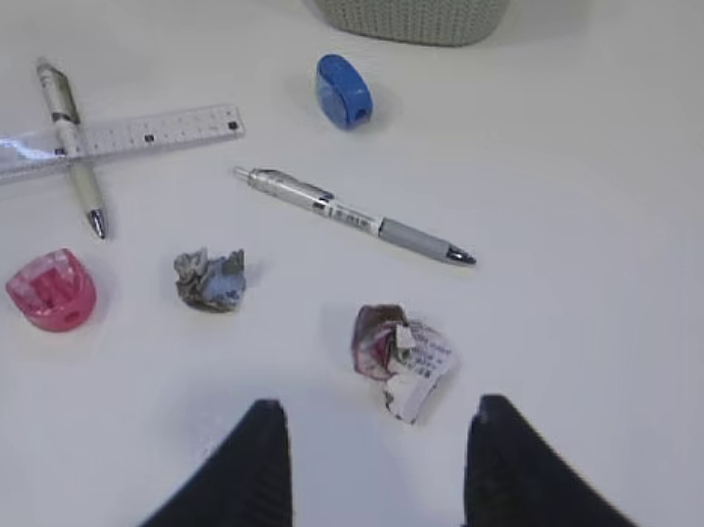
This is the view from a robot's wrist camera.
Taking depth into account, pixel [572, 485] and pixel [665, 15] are 49.4 centimeters apart.
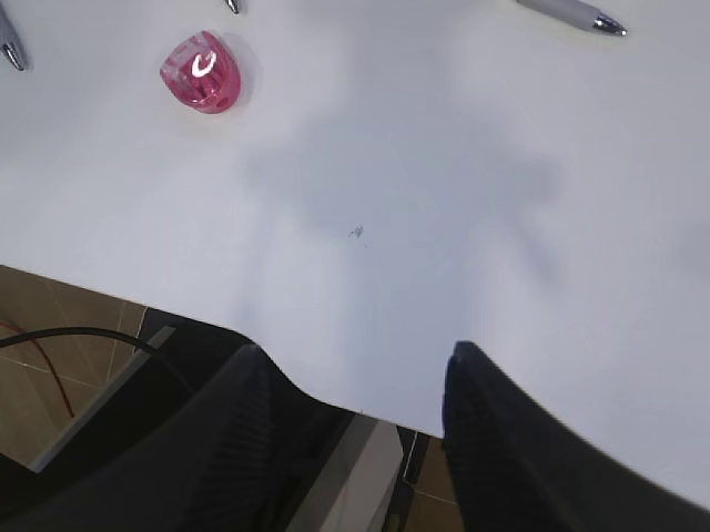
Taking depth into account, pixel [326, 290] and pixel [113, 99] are 17.2 centimeters apart.
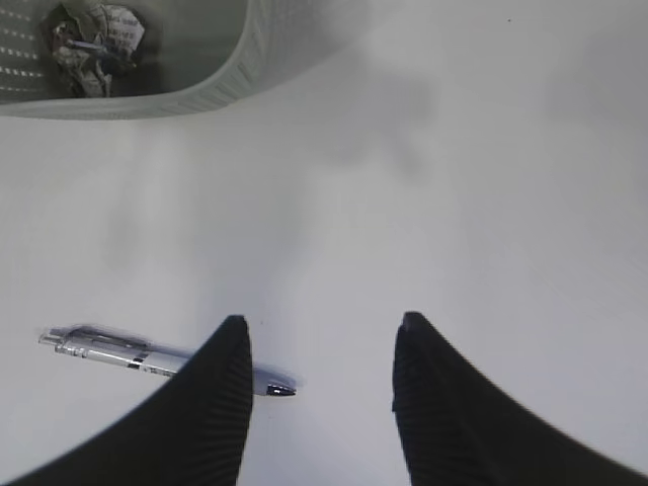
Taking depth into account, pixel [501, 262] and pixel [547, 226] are 3.2 centimeters apart.
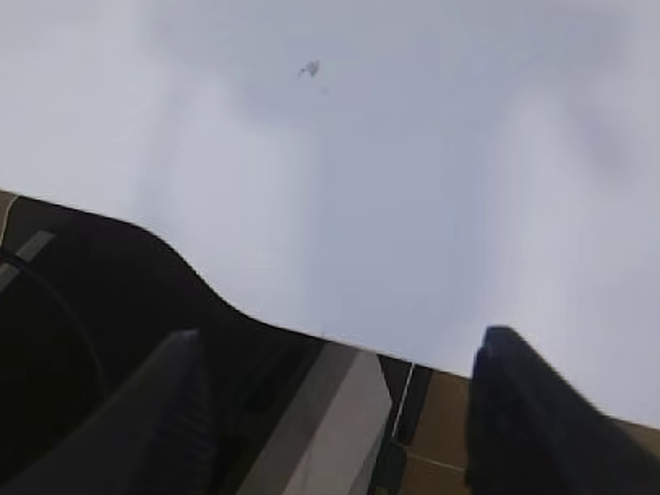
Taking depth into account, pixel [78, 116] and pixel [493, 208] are 16.1 centimeters apart.
